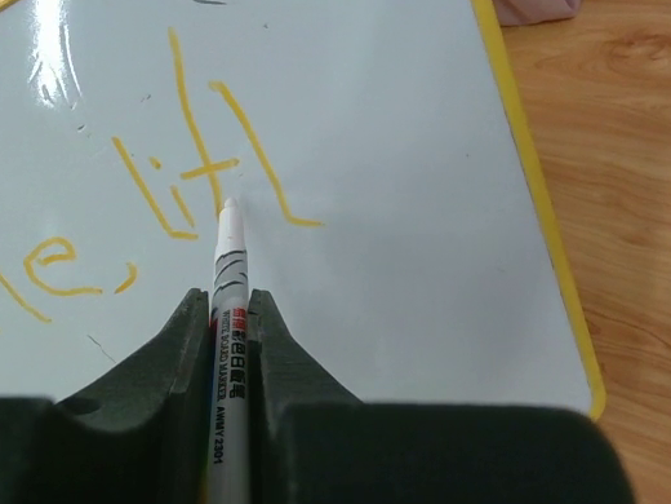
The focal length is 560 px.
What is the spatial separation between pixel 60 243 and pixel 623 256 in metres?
0.287

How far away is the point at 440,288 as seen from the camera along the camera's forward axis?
0.768 ft

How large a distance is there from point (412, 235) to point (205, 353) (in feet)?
0.416

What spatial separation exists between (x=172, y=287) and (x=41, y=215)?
0.059 meters

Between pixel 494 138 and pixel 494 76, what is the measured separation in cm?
2.2

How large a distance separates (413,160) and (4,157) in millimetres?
149

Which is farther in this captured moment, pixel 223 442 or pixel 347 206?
pixel 347 206

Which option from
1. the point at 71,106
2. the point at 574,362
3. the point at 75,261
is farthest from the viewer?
the point at 574,362

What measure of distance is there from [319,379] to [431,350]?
0.551 ft

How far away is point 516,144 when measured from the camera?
0.672 feet

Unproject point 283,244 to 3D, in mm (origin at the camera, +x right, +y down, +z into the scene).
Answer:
(-21, -3, 218)

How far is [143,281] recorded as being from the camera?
220mm

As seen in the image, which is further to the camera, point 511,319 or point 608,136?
point 608,136

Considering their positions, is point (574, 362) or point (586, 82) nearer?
point (574, 362)

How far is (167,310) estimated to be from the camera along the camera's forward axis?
0.228m

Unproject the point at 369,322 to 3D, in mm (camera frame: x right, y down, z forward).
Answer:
(13, 30, 240)

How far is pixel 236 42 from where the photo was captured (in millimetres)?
177

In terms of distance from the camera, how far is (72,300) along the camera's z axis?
22.0 centimetres

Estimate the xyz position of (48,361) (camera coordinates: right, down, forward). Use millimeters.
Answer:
(-127, 49, 232)

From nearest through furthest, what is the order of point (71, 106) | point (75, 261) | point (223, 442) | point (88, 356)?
point (223, 442) → point (71, 106) → point (75, 261) → point (88, 356)

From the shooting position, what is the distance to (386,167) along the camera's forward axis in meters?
0.205

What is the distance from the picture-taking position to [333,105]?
0.629 ft

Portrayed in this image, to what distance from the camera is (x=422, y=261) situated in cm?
22.7
